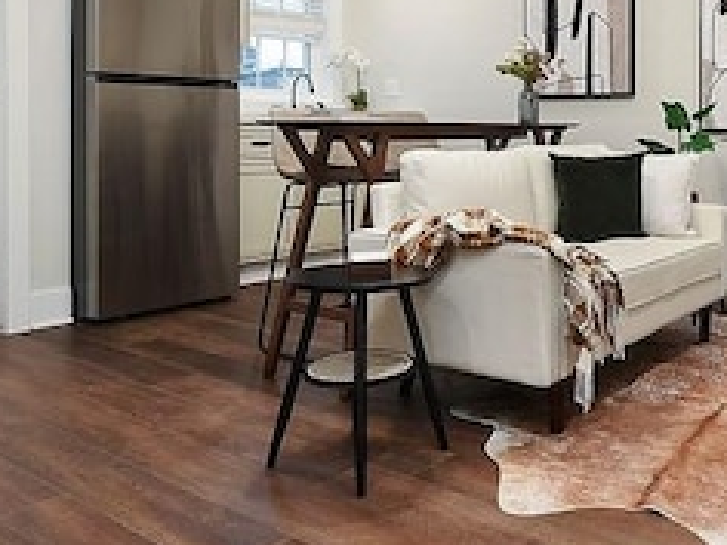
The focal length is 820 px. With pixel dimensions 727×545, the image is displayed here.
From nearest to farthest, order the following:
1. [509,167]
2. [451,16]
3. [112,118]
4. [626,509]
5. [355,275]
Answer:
[626,509] < [355,275] < [509,167] < [112,118] < [451,16]

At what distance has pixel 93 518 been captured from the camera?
92.4 inches

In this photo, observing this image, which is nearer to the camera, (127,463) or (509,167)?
(127,463)

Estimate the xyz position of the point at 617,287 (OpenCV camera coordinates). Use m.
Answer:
(0.85, 0.06, 2.67)

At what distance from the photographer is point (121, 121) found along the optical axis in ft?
14.0

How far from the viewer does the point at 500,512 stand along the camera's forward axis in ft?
7.07

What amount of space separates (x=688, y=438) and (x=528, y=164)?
1.29 meters

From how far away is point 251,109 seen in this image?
6019mm

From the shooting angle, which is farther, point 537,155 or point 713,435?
point 537,155

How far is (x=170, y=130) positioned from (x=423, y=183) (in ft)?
5.93

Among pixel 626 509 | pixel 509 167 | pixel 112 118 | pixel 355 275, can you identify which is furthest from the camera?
pixel 112 118

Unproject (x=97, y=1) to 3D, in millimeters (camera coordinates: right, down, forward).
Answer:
(-1188, -1286, 4100)

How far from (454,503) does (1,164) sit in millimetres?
2908

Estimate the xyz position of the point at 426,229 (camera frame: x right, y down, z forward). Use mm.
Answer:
(210, -139, 2594)

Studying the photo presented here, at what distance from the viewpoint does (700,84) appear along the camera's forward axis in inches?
166

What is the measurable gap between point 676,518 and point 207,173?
10.5 ft

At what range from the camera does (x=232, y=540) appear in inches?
85.5

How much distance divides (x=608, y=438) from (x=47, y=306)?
2862 millimetres

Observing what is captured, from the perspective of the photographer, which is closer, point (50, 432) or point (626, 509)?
point (626, 509)

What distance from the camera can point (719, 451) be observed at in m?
2.35

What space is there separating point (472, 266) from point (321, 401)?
792mm

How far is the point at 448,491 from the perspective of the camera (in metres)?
2.30

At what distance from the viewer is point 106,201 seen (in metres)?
4.29
